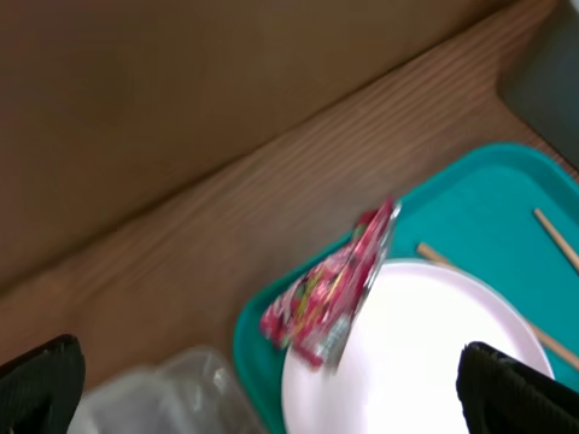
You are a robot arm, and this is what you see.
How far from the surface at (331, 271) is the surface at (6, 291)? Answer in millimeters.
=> 301 millimeters
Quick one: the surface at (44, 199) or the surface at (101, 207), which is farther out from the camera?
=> the surface at (101, 207)
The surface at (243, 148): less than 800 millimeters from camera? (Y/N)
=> Y
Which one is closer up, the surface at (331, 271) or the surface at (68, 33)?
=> the surface at (68, 33)
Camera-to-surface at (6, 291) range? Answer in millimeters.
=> 349 millimeters
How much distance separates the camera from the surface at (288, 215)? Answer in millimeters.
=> 348 millimeters
